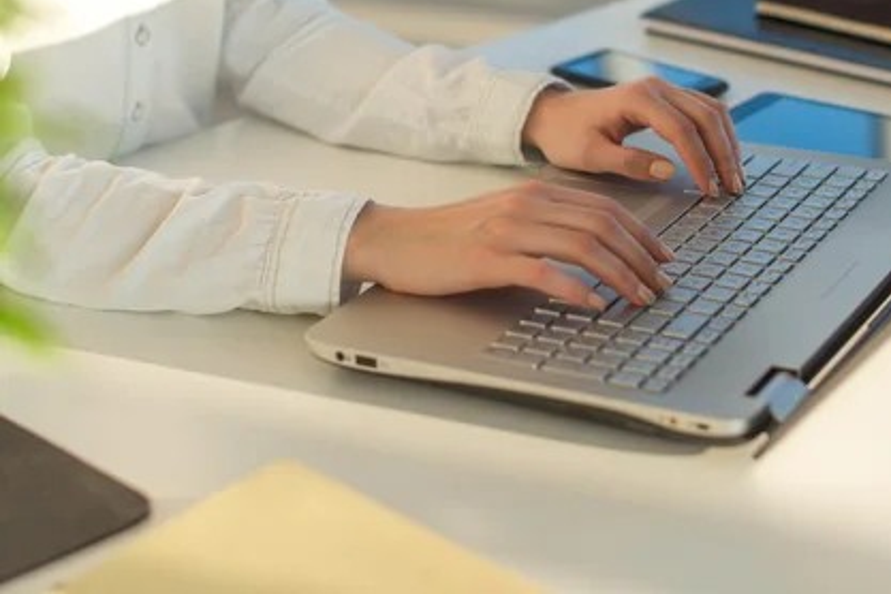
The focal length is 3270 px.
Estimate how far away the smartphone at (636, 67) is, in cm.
243.7
